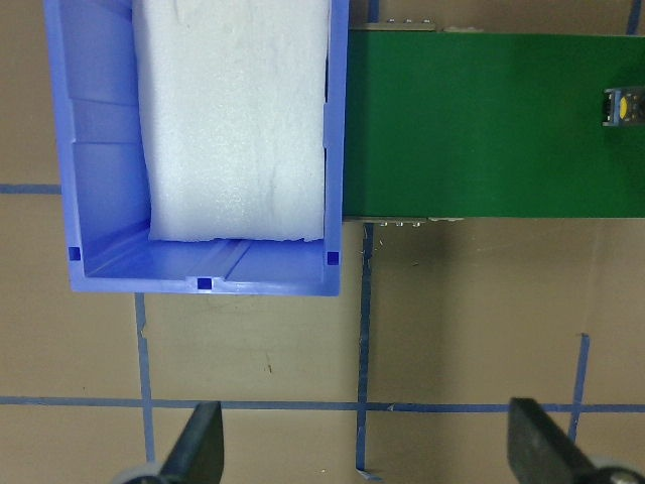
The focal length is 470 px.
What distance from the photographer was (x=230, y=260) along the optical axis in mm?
392

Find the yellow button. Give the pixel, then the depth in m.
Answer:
(622,107), 0.375 m

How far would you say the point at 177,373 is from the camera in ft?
1.686

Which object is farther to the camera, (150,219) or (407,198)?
(150,219)

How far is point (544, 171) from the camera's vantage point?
39.7 centimetres

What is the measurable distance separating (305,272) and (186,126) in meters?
0.178

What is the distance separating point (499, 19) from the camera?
43.6 cm

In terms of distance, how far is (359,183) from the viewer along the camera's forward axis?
0.398 metres

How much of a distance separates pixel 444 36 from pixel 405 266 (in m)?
0.221

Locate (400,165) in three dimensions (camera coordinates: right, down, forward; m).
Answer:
(0.064, -0.066, 0.395)

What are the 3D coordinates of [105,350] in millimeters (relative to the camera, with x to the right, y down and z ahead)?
(-239, 116, 508)

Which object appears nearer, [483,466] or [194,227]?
[194,227]

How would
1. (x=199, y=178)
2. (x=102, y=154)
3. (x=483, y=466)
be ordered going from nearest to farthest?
(x=102, y=154), (x=199, y=178), (x=483, y=466)

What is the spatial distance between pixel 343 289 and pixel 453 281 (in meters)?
0.116

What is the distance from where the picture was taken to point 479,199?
0.400m

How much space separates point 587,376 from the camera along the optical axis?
0.515 m

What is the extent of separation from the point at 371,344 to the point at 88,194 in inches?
12.29

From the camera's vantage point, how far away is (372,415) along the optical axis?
0.525m
